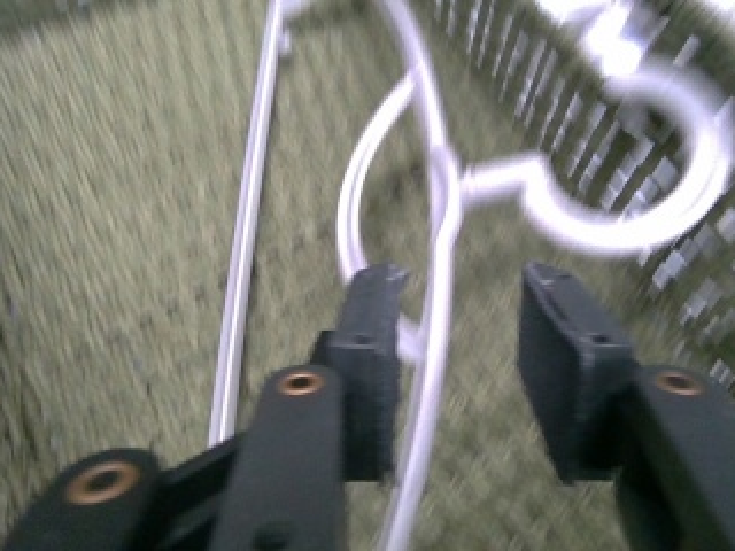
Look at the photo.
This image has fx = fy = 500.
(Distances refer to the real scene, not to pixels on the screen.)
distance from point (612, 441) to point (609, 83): 14.3 centimeters
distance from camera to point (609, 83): 17.0 centimeters
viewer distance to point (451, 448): 19.8 centimeters
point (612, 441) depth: 7.4 centimeters
